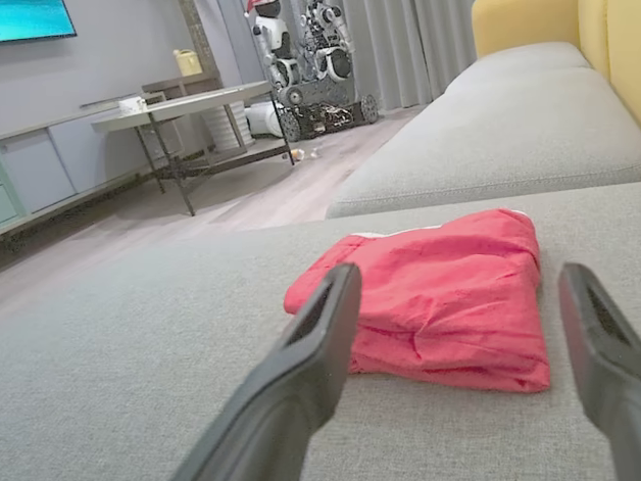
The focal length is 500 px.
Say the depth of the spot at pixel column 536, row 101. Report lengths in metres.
approx. 1.050 m
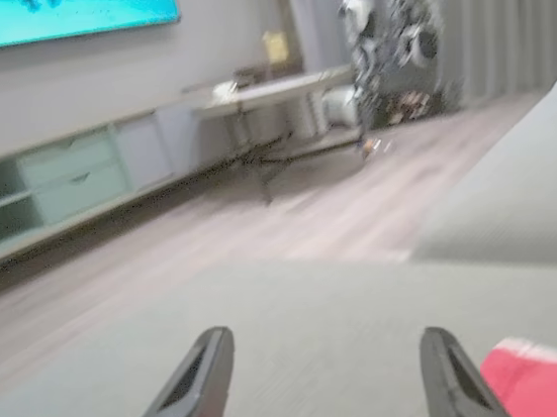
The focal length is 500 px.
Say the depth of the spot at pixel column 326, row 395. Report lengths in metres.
approx. 0.328 m
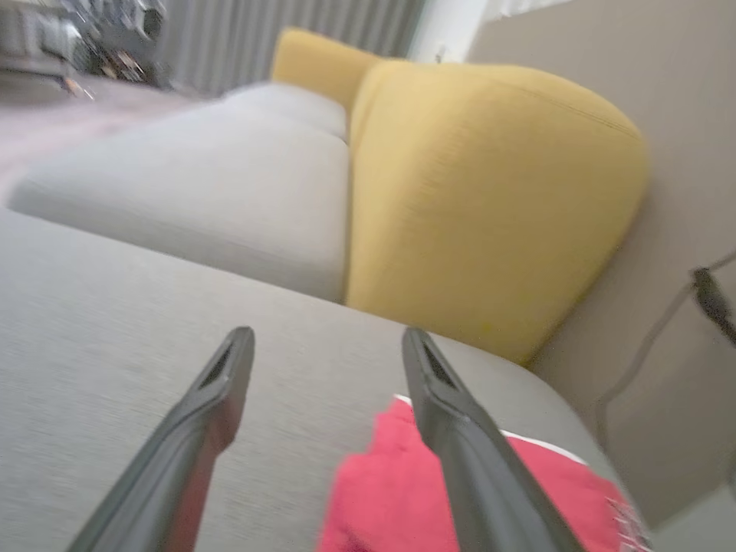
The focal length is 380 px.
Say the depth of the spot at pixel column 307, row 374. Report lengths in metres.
approx. 0.328 m
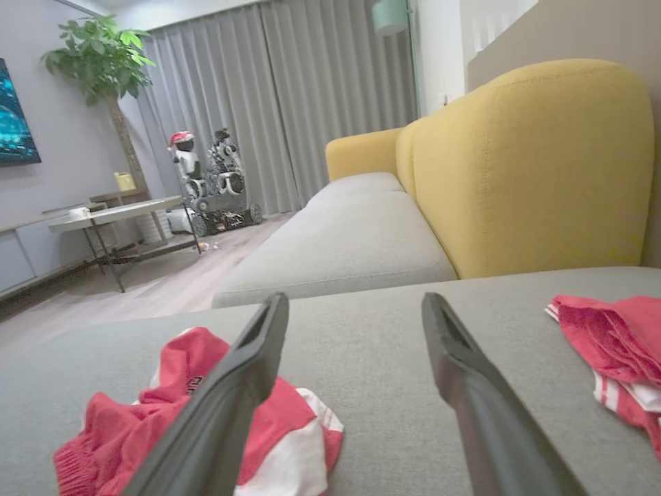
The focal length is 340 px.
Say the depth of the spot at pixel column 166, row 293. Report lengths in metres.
approx. 1.942 m
